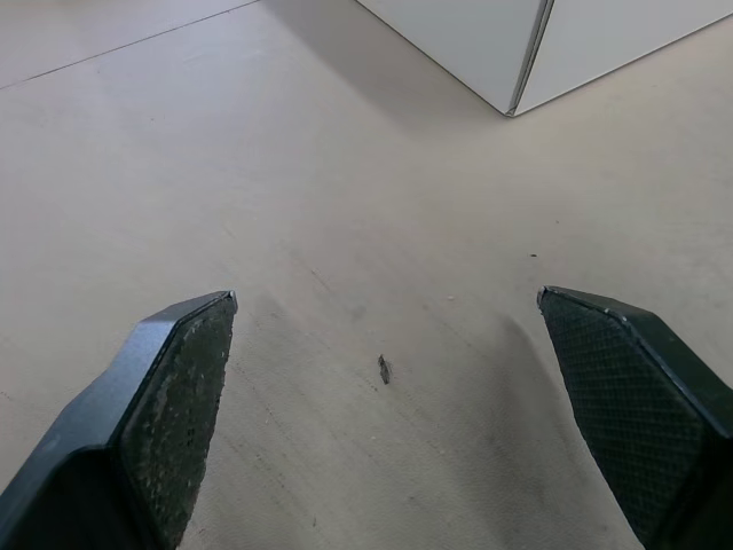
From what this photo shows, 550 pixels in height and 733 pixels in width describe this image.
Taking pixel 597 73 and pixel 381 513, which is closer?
pixel 381 513

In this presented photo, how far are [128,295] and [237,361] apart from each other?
0.121ft

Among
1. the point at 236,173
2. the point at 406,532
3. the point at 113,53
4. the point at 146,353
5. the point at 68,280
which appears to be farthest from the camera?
the point at 113,53

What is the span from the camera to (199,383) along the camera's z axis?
0.081 metres

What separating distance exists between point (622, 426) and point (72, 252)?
0.139 metres

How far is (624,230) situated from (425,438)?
8.5 cm

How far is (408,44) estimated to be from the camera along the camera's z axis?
18.3 centimetres

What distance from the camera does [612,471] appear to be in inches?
2.98

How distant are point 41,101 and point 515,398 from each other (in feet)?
0.605

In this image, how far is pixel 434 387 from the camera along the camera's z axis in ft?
0.341

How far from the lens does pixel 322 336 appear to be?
0.367 feet

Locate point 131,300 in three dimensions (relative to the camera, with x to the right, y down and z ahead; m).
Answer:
(-0.061, 0.007, 0.117)

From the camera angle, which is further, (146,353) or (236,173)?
(236,173)

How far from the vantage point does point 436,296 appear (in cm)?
11.8

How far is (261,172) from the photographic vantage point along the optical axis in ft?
0.471

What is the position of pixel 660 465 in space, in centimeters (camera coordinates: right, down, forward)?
(4.2, 2.7, 6.3)

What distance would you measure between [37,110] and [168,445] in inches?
5.89

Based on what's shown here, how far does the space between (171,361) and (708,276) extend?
0.441 feet

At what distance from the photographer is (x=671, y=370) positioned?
0.203ft

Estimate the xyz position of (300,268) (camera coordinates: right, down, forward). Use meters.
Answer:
(-0.018, -0.002, 0.123)

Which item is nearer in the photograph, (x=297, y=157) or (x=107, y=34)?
(x=297, y=157)

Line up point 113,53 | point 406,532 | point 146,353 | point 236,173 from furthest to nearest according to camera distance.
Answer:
point 113,53, point 236,173, point 406,532, point 146,353

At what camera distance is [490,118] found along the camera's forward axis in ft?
0.516
